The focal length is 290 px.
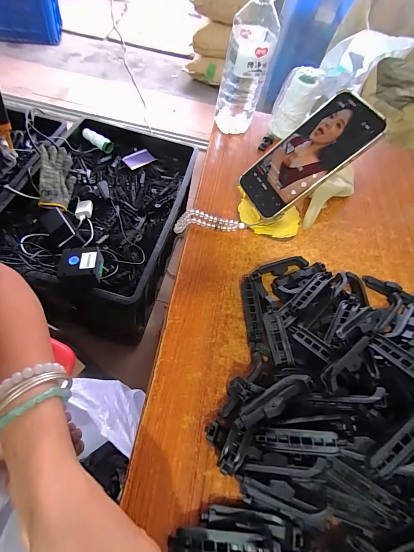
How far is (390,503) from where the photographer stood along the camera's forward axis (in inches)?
9.86

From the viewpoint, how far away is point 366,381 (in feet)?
0.94

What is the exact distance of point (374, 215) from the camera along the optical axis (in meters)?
0.48

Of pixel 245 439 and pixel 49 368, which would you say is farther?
pixel 245 439

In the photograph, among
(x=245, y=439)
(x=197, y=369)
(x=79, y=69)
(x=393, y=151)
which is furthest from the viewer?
(x=79, y=69)

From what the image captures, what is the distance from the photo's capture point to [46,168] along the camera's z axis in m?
0.74

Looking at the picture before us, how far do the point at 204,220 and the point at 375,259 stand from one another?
252mm

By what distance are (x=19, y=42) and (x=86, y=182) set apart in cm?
168.2

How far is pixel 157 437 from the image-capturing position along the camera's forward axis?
0.27 metres

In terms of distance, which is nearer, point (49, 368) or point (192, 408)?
point (49, 368)

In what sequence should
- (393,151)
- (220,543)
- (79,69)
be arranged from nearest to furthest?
1. (220,543)
2. (393,151)
3. (79,69)

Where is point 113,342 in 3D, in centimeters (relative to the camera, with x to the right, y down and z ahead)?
(-27.3, 18.6, 85.7)

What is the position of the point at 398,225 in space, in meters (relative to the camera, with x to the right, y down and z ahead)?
(0.305, -0.084, 0.476)

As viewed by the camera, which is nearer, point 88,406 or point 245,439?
point 245,439

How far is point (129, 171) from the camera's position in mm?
893

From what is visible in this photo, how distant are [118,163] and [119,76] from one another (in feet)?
3.96

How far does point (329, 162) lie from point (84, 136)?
0.87 meters

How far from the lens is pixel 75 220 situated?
0.76m

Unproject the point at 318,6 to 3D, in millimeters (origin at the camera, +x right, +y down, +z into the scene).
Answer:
(554, -1344, 1355)

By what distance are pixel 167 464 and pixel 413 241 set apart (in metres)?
0.46

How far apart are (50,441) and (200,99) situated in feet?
6.01

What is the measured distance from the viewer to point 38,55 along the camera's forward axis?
1.74 m

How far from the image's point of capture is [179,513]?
250mm
